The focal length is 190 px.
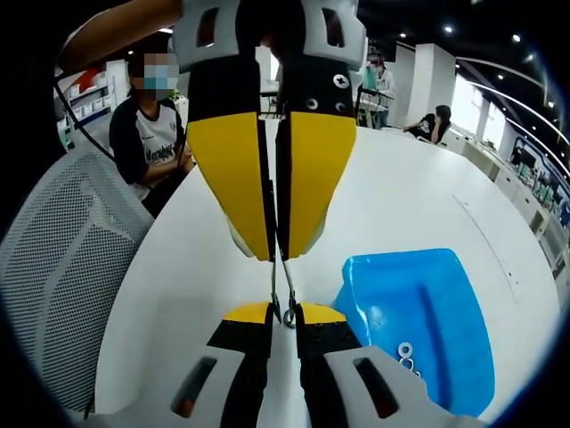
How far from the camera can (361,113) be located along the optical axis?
192.6cm

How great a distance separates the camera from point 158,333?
11.3 centimetres

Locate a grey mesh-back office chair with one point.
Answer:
(62, 295)

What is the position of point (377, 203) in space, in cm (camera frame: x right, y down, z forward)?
(13.7, -2.2, 26.3)

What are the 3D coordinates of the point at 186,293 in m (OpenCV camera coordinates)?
(-0.094, 0.071, 0.149)

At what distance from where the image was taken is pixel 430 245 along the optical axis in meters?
0.200

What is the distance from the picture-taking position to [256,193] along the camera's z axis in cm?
5.4

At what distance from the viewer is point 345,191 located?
0.283 m

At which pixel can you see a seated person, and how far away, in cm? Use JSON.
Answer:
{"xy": [161, 144], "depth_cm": 60.7}

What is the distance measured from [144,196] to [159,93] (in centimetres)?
44.3

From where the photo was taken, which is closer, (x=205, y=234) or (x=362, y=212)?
(x=205, y=234)

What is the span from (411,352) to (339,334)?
0.110m

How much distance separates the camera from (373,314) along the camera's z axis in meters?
0.137

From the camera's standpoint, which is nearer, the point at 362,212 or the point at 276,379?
the point at 276,379

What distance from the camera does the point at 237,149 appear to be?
0.049 metres

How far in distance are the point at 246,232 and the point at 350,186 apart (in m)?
0.269

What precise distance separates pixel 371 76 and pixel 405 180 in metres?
1.747

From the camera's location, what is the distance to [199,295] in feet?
0.489

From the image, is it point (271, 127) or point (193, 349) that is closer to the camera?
point (193, 349)
